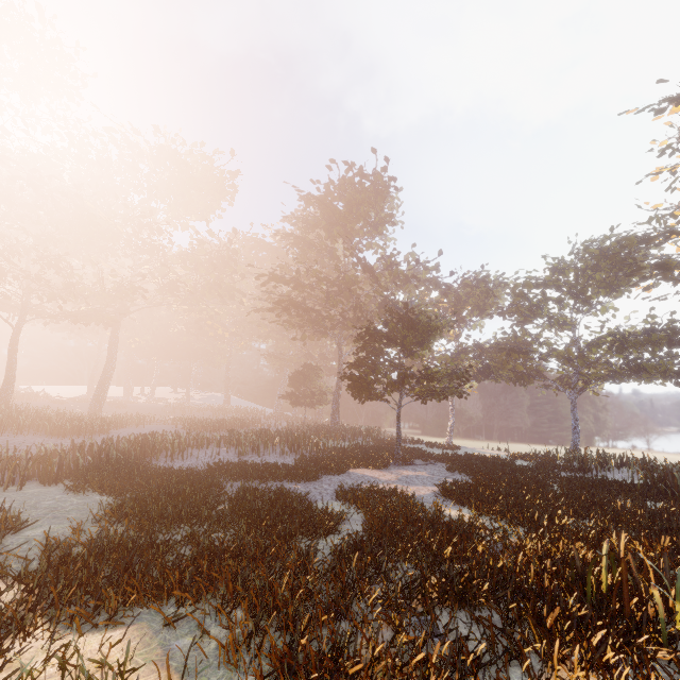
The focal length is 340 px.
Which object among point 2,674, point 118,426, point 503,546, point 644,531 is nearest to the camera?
point 2,674

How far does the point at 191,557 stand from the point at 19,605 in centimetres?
229

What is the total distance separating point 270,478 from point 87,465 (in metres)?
8.22

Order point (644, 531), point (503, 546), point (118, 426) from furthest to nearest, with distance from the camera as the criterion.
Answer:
point (118, 426) > point (644, 531) > point (503, 546)

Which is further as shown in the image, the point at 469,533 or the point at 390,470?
the point at 390,470

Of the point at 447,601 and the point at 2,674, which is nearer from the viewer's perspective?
the point at 2,674

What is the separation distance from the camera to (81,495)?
416 inches

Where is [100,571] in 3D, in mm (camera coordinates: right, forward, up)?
(-3774, 5355, -3640)

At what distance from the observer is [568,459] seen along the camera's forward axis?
21.8 metres

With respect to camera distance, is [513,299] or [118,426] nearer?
[118,426]

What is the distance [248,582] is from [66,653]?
2290mm

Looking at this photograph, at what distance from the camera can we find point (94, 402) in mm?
38812

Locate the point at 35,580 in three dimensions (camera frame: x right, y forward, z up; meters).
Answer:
(-4.47, 4.99, -3.53)

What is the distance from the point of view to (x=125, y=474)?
40.7 feet

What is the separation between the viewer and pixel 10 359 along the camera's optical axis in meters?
30.0

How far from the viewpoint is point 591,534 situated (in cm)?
777

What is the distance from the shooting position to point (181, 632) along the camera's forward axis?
14.8 feet

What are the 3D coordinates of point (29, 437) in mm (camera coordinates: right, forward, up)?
(-20923, 22891, -6545)

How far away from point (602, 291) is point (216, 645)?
35.3 m

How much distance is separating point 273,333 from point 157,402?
24.2m

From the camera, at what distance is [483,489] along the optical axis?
12375 millimetres

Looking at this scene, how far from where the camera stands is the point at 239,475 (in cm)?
1359

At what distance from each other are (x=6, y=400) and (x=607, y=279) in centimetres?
5129
